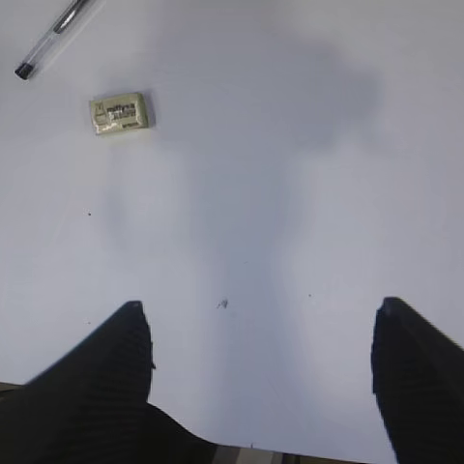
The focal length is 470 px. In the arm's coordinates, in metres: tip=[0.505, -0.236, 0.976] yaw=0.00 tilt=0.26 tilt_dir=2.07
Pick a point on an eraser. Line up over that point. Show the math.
Eraser: pixel (122, 113)
Where the gripper would land: (290, 197)
Error right in the image ≈ -0.104 m
Error up in the image ≈ 0.052 m
Image right, in the arm's axes = (cos(yaw), sin(yaw)) = (cos(0.00), sin(0.00)) = (1.000, 0.000)
Image up, in the arm's axes = (-sin(yaw), cos(yaw)) = (0.000, 1.000)
Move = error right · image right + error up · image up = -0.104 · (1.000, 0.000) + 0.052 · (0.000, 1.000) = (-0.104, 0.052) m
New position = tip + move = (0.505, -0.236) + (-0.104, 0.052) = (0.401, -0.184) m
Distance to move = √((-0.104)² + 0.052²) = 0.116 m
Lined up before moving (within 0.02 m)? 0.116 ≥ 0.02, so no
